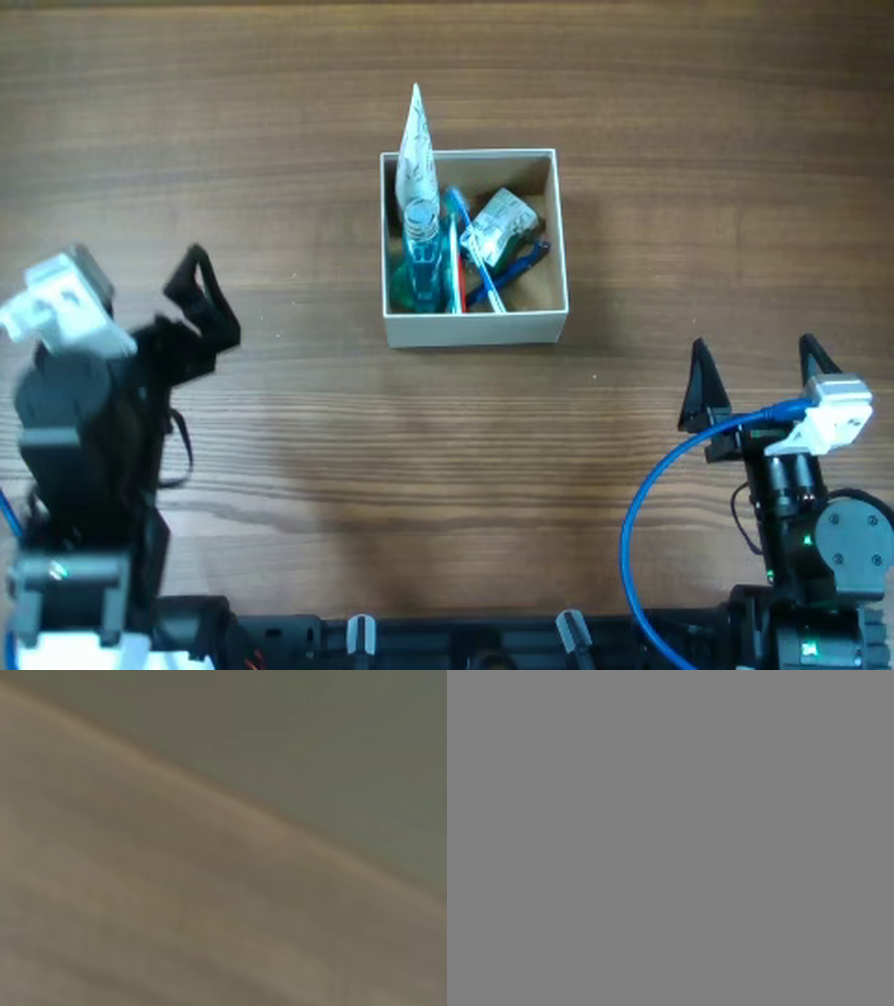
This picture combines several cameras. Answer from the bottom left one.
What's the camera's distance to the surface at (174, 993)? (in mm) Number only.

451

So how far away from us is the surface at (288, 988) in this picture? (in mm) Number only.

500

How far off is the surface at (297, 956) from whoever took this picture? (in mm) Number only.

527

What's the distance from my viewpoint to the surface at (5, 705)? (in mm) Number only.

568

